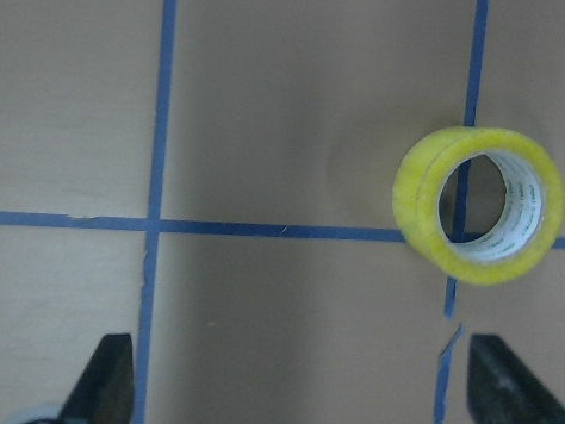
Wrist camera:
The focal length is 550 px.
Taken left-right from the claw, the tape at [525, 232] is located 19 centimeters right.
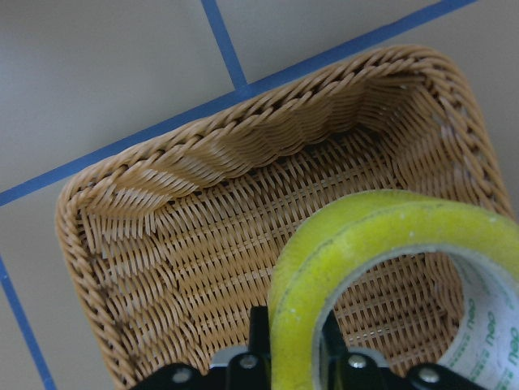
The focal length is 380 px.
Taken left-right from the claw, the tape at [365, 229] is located 2 centimeters right.
